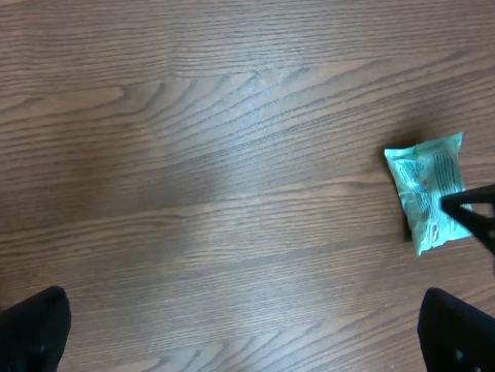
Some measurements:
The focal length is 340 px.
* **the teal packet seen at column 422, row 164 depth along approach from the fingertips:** 27 centimeters
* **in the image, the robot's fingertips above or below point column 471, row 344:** Above
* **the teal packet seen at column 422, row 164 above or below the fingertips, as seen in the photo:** Above
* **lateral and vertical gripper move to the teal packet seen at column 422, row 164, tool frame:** 20 centimeters right, 7 centimeters down
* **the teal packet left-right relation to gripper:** Right
